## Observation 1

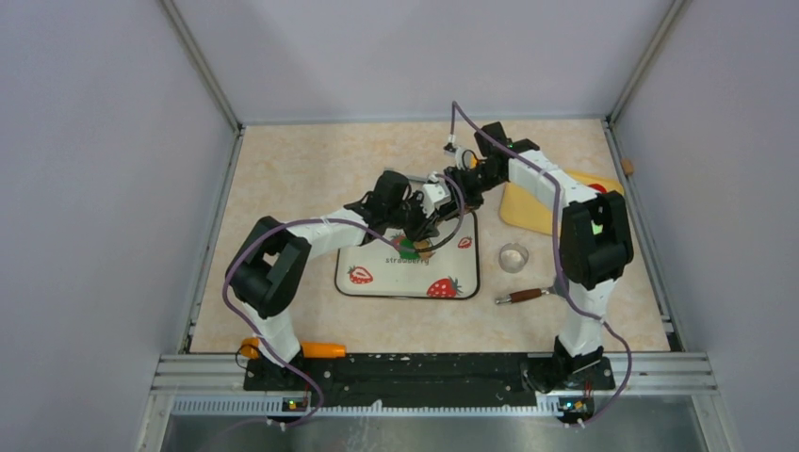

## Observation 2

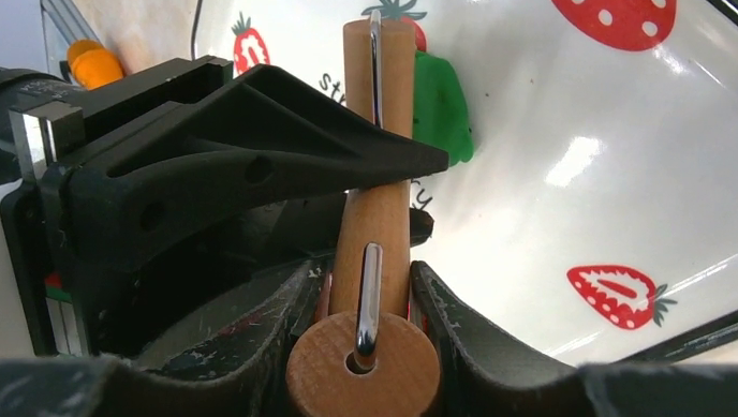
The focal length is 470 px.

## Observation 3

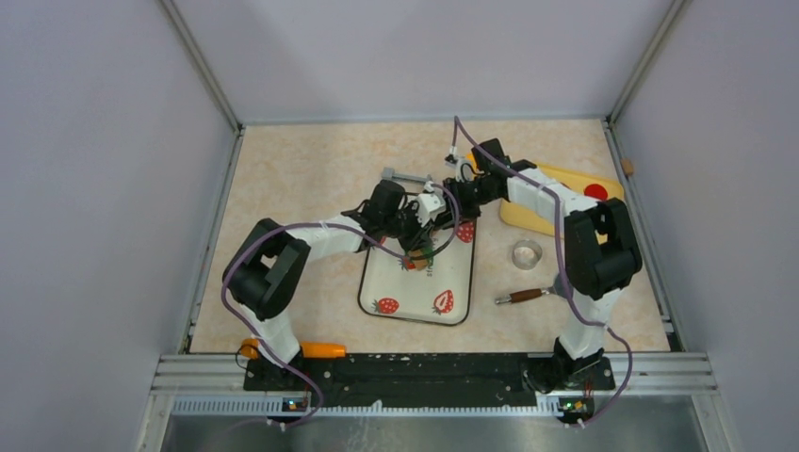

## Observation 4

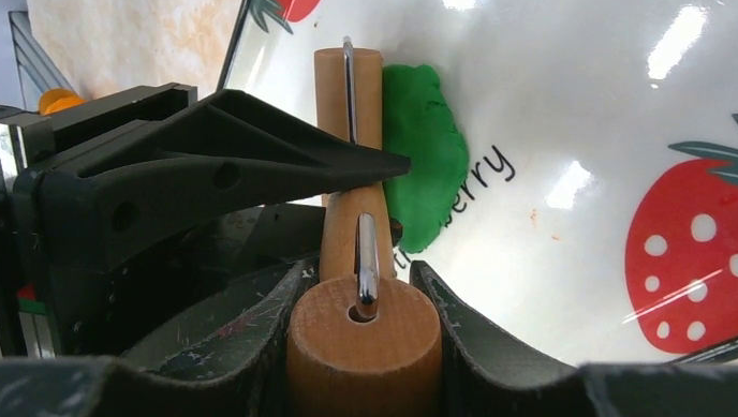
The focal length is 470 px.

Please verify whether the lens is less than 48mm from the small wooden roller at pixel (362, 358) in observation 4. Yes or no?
No.
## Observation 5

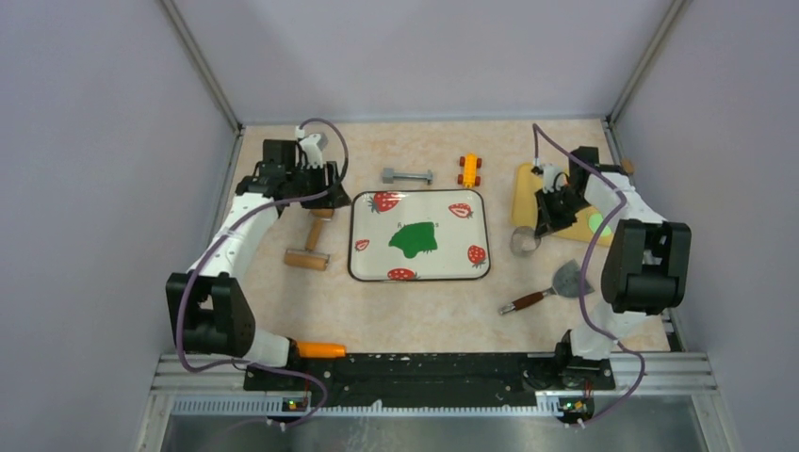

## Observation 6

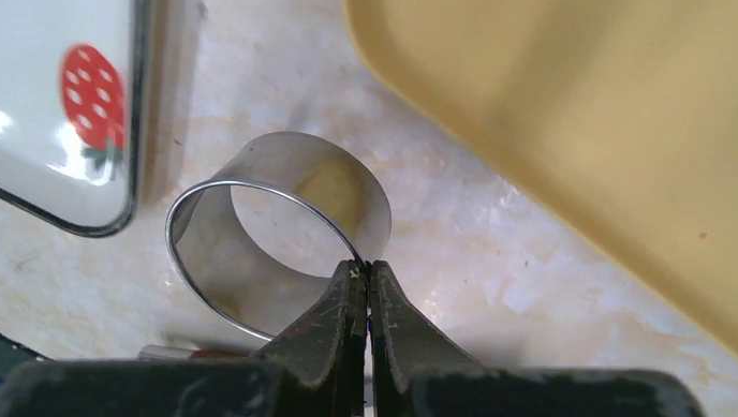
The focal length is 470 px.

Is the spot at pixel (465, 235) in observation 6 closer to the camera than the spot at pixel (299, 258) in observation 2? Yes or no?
No.
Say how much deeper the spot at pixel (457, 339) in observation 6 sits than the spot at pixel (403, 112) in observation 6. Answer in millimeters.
Around 50mm.
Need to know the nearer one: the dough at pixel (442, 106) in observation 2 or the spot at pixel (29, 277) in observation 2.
The spot at pixel (29, 277) in observation 2.
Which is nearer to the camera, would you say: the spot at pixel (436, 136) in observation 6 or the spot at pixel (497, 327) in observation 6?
The spot at pixel (436, 136) in observation 6.
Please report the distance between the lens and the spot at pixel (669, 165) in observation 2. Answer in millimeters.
Around 175mm.
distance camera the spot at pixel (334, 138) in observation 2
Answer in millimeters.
Around 159mm.
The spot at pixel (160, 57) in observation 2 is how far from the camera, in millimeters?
Around 456mm.
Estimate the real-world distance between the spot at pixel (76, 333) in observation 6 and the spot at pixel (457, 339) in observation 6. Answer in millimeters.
Around 269mm.
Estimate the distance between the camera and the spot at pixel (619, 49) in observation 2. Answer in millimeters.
Around 175mm.
